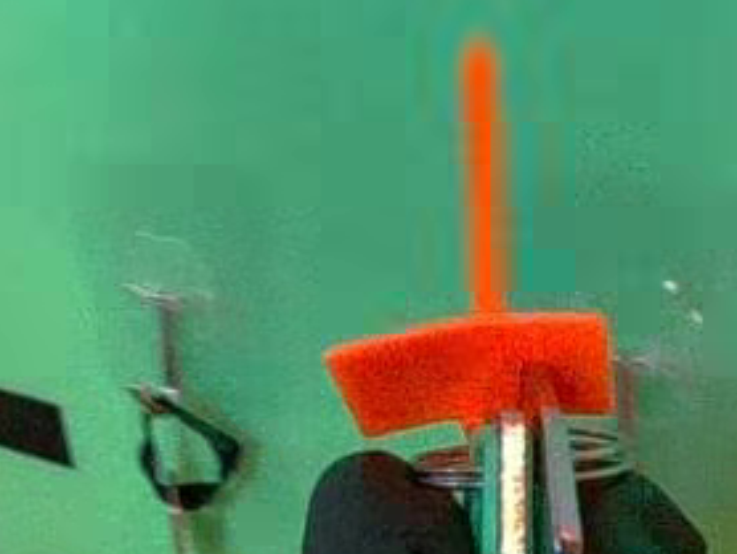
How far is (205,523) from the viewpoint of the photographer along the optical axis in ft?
0.726

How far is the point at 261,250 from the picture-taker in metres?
0.189

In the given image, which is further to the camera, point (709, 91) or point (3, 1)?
point (3, 1)

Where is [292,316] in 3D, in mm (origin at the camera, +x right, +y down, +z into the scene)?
(-13, 7, 188)

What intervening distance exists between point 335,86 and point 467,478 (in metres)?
0.094

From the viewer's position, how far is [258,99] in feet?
0.590

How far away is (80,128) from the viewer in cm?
20.8

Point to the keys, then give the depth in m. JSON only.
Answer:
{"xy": [518, 497], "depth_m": 0.084}

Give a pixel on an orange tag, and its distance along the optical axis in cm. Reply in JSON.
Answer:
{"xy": [467, 367], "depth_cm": 9.8}

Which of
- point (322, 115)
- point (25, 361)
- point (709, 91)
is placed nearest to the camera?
point (709, 91)

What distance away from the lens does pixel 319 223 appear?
0.179m

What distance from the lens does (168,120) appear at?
0.193 meters

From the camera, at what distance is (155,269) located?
207mm

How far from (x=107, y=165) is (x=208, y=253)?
2.8 cm

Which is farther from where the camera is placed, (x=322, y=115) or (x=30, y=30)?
(x=30, y=30)

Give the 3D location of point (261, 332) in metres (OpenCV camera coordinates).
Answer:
(-0.019, 0.011, 0.195)

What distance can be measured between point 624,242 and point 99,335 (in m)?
0.120

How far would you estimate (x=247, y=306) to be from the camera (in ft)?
0.638
